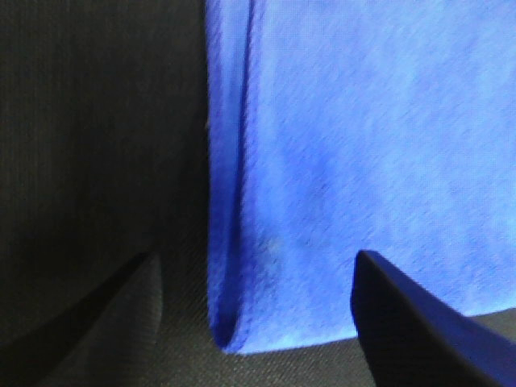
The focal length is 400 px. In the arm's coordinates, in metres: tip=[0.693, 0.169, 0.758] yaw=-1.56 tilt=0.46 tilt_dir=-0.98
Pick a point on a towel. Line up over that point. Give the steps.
Towel: at (363, 116)
Spot straight below the gripper: (232, 259)
Offset right in the image ≈ 0.058 m
Offset up in the image ≈ 0.051 m
Image right, in the arm's axes = (cos(yaw), sin(yaw)) = (cos(-1.56), sin(-1.56)) = (0.011, -1.000)
Image up, in the arm's axes = (-sin(yaw), cos(yaw)) = (1.000, 0.011)
Move = offset right × image right + offset up × image up = 0.058 × (0.011, -1.000) + 0.051 × (1.000, 0.011) = (0.052, -0.057) m
Goal = tip + move = (0.693, 0.169) + (0.052, -0.057) = (0.745, 0.112) m
Length of the move = √(0.052² + (-0.057)²) = 0.077 m
Lined up before the move (within 0.02 m)? 0.077 ≥ 0.02, so no
